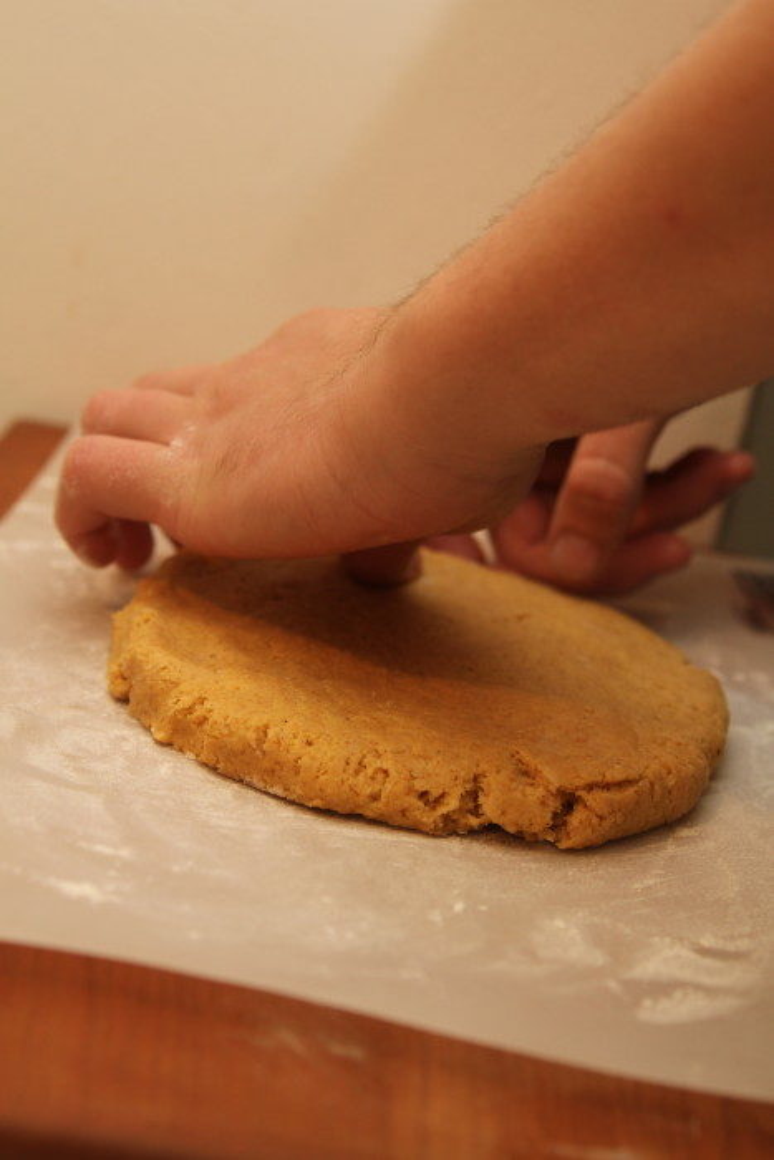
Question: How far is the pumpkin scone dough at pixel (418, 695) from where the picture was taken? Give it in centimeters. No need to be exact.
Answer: 51

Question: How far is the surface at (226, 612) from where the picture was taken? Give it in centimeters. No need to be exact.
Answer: 53

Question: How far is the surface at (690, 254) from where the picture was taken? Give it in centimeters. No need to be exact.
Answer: 39

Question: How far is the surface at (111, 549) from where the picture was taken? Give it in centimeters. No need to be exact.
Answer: 57

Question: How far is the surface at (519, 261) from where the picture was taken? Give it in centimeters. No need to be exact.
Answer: 41

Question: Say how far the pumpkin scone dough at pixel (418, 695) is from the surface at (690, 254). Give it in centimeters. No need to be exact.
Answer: 17

